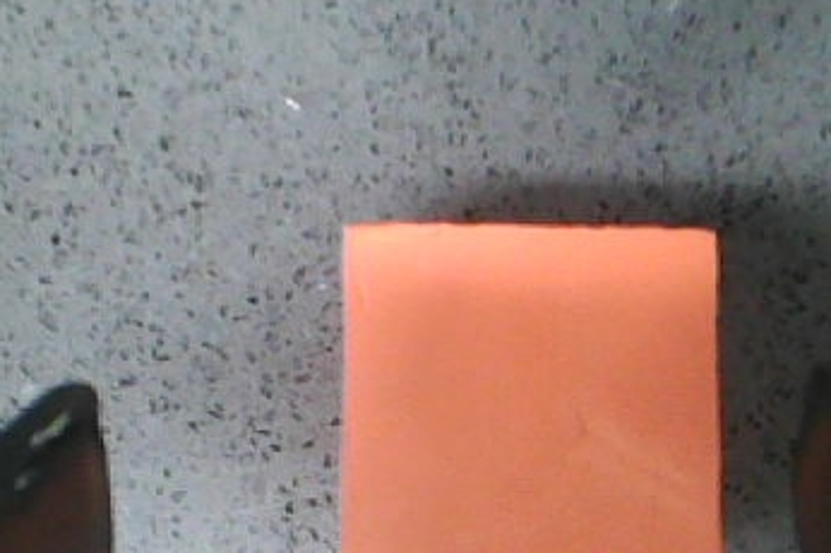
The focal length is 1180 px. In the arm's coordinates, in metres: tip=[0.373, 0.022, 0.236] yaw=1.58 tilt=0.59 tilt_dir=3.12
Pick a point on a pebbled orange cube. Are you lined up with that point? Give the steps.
Pebbled orange cube: at (529, 503)
Where the gripper would land: (469, 450)
Error right in the image ≈ 0.009 m
Error up in the image ≈ -0.008 m
Image right, in the arm's axes = (cos(yaw), sin(yaw)) = (cos(1.58), sin(1.58)) = (-0.009, 1.000)
Image up, in the arm's axes = (-sin(yaw), cos(yaw)) = (-1.000, -0.009)
Move = error right × image right + error up × image up = 0.009 × (-0.009, 1.000) + (-0.008) × (-1.000, -0.009) = (0.008, 0.009) m
Target = tip + move = (0.373, 0.022) + (0.008, 0.009) = (0.381, 0.031) m
Length of the move = √(0.008² + 0.009²) = 0.012 m
Lined up (within 0.02 m)? 0.012 < 0.02, so yes
